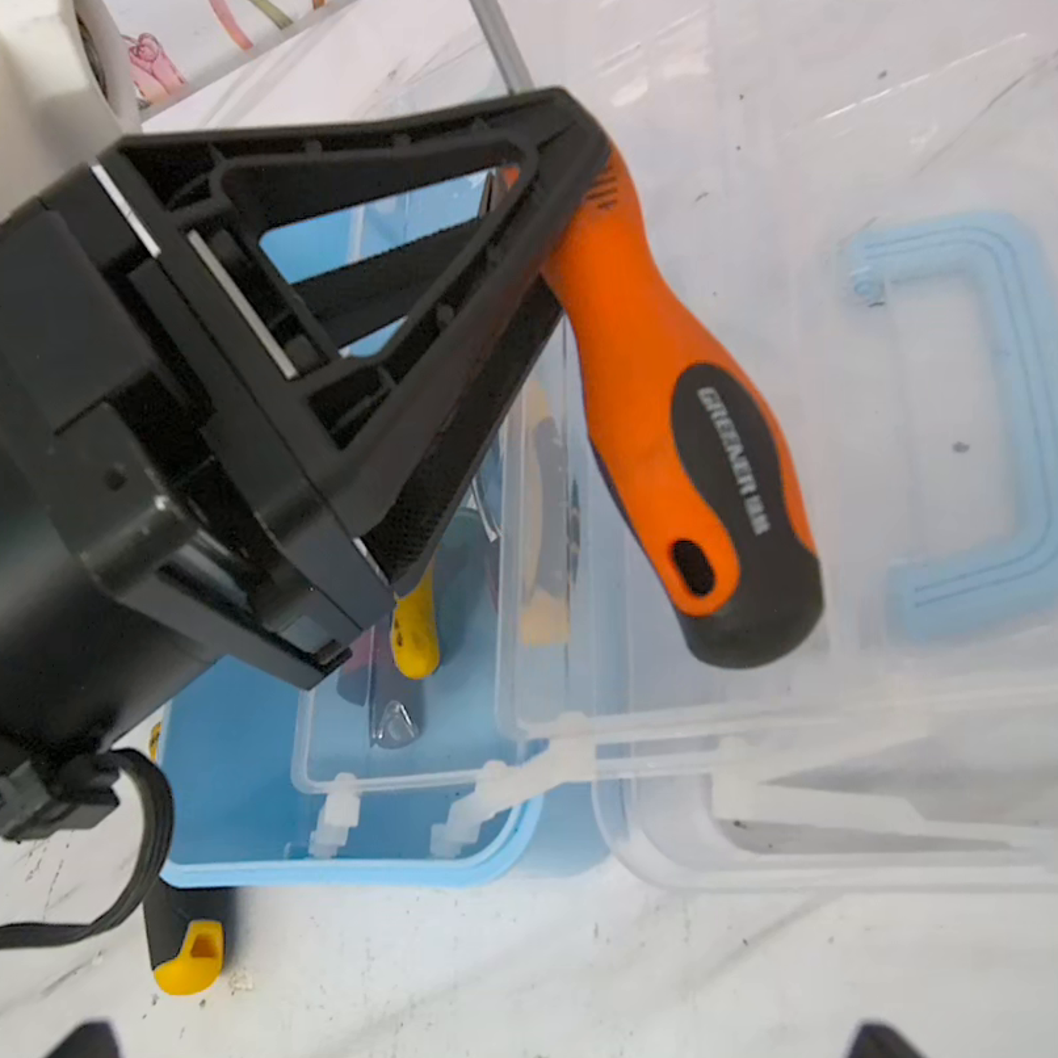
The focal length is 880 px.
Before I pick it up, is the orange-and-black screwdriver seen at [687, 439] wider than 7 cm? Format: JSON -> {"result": false}
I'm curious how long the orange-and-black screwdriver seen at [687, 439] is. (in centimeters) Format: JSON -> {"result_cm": 8.1}
